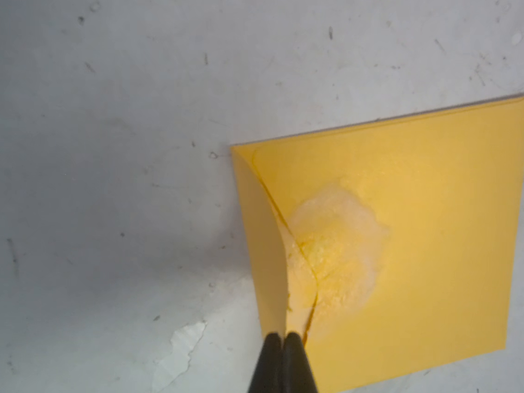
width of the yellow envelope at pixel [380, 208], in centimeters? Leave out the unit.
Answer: 11
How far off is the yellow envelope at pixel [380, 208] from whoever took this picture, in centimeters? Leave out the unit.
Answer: 12
